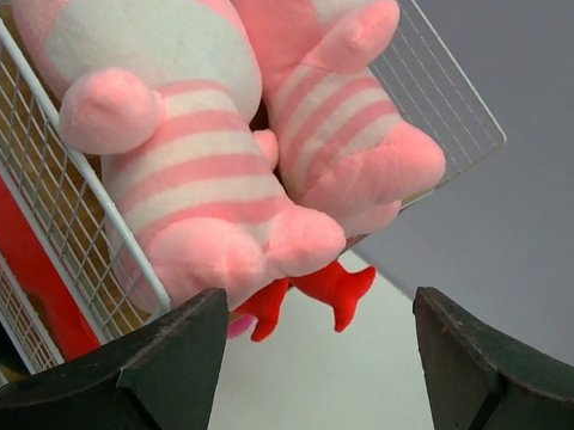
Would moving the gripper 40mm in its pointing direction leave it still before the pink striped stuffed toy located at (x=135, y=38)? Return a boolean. true
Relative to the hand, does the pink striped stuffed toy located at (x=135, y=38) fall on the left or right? left
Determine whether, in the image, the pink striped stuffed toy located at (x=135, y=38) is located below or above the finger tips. above
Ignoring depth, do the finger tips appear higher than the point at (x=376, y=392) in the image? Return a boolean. true
